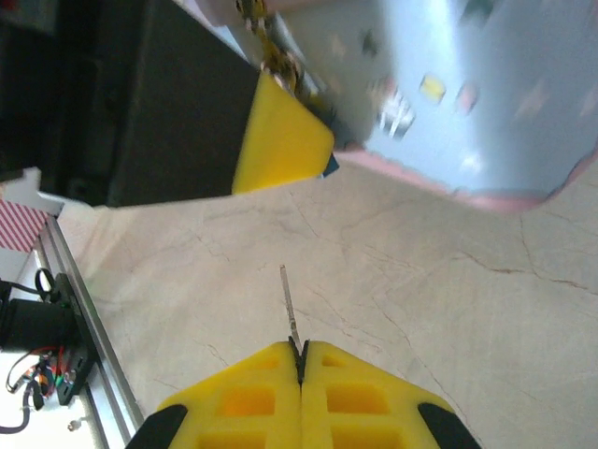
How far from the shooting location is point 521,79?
0.242 ft

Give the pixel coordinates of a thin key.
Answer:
[288,299]

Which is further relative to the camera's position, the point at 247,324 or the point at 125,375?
the point at 125,375

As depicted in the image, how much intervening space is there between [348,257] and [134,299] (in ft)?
0.845

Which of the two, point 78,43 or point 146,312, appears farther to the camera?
point 146,312

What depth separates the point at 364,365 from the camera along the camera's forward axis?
0.255 ft

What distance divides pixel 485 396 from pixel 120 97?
175mm

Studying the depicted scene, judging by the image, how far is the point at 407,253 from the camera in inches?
7.79

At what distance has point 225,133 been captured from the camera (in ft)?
0.333

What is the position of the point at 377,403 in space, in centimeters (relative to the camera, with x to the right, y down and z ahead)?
(1.6, 3.4, 7.0)

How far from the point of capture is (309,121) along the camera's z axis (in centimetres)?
11.6

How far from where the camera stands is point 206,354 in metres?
0.279

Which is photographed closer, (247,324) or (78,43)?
(78,43)

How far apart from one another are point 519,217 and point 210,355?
0.732 feet

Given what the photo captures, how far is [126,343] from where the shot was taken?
14.16 inches

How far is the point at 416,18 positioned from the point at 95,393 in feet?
1.408

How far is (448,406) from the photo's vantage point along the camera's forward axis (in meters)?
0.063

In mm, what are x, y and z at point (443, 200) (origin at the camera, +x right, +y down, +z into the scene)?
(79, -13, 194)
